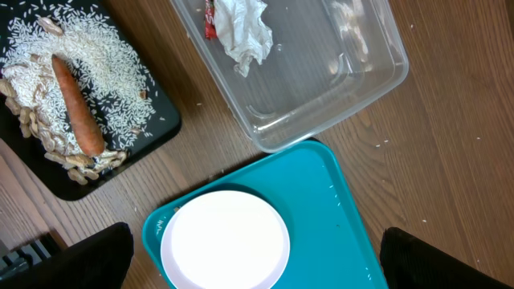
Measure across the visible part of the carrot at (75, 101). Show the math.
Physical size ≈ 12.3 cm
Edge pixels: (60, 59), (96, 155)
Size in pixels = sqrt((96 - 60)^2 + (155 - 59)^2) = 103 px
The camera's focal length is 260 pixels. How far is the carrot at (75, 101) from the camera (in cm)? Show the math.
Distance from the camera = focal length * physical size / size in pixels = 260 * 12.3 / 103 = 31.0 cm
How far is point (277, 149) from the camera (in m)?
0.35
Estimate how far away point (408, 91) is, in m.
0.39
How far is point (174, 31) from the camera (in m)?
0.33
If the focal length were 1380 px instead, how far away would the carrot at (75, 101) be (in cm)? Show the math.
Distance from the camera = focal length * physical size / size in pixels = 1380 * 12.3 / 103 = 164.8 cm
